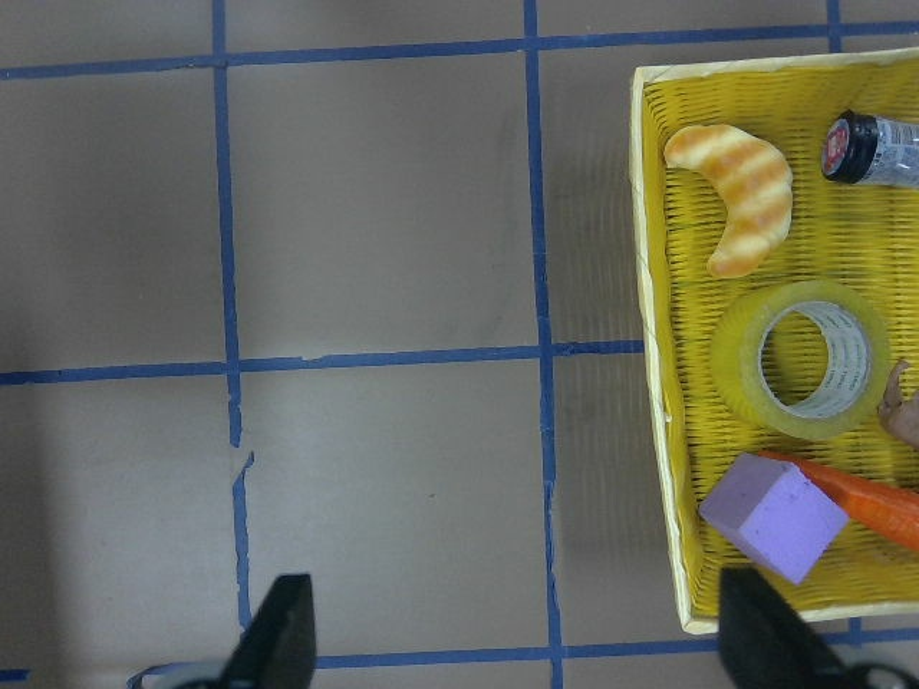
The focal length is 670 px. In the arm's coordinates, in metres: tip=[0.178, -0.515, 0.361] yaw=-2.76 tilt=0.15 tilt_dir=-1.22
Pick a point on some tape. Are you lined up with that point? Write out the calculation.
Tape: pixel (847, 395)
Spot straight below the gripper: (481, 440)
Error right in the picture ≈ 0.260 m
Error up in the picture ≈ 0.030 m
Picture right, in the arm's axes = (cos(yaw), sin(yaw)) = (cos(-2.76), sin(-2.76)) = (-0.928, -0.372)
Picture up, in the arm's axes = (-sin(yaw), cos(yaw)) = (0.372, -0.928)
Move = error right · picture right + error up · picture up = 0.260 · (-0.928, -0.372) + 0.030 · (0.372, -0.928) = (-0.230, -0.125) m
Goal = tip + move = (0.178, -0.515) + (-0.230, -0.125) = (-0.052, -0.640) m
Length of the move = √((-0.230)² + (-0.125)²) = 0.262 m
Lined up (within 0.02 m)? 0.262 ≥ 0.02, so no
